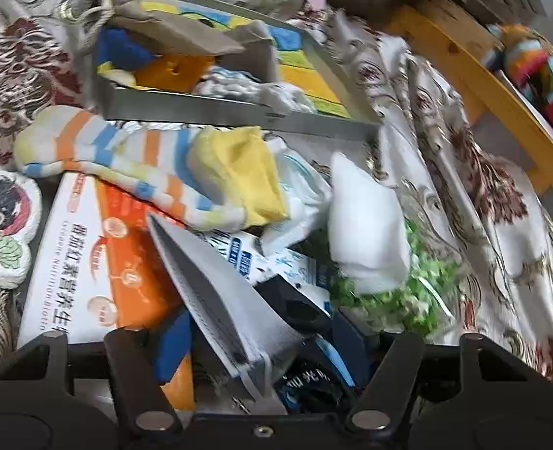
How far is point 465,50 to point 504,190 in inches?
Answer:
14.5in.
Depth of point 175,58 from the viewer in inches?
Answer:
11.1in.
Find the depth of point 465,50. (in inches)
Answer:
24.9in.
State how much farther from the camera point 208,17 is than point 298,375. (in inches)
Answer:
10.7in.
